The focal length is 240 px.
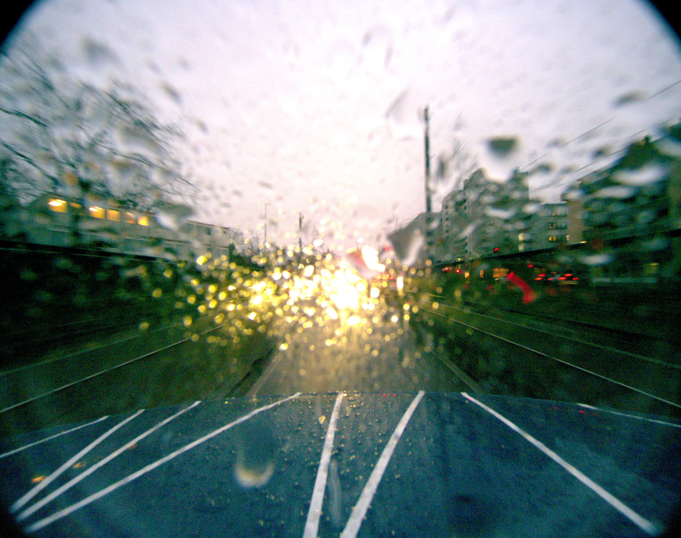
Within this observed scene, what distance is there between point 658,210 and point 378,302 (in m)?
40.2

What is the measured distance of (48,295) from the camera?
8.96 m

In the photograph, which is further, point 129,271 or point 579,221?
point 579,221

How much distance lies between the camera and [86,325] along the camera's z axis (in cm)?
736

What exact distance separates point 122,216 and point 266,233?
46.0 ft

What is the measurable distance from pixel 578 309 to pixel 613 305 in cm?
227

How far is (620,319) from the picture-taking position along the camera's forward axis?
6.26m

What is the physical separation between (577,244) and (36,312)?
58.3 meters

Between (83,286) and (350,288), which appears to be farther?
(350,288)

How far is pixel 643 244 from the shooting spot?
2947cm

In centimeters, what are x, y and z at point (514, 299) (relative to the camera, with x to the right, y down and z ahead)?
(831, 132, 1151)

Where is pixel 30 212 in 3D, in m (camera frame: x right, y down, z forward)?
(-31.88, -6.06, 24.50)

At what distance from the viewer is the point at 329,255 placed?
33723 millimetres

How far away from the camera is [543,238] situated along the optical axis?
6731cm

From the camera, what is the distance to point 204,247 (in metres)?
31.8

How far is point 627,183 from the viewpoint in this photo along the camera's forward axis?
32.0 metres

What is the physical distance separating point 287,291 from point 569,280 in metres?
31.6

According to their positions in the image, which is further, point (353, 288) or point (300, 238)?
point (353, 288)

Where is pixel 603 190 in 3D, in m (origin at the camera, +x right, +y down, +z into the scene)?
(38.34, -11.80, 34.99)

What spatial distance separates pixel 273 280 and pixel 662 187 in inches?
1820

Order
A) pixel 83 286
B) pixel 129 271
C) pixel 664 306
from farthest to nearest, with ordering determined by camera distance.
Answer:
pixel 129 271, pixel 83 286, pixel 664 306

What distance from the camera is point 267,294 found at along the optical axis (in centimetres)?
879

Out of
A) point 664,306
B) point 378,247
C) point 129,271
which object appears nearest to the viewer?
point 664,306
